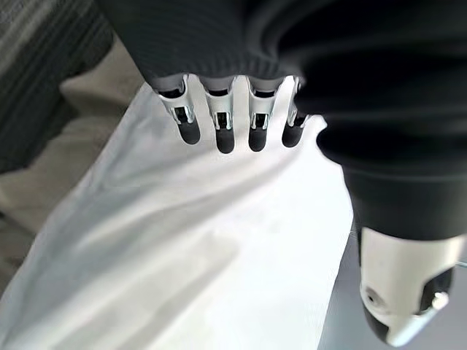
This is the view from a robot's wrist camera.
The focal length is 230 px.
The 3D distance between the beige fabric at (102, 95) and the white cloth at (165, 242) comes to 280 millimeters.
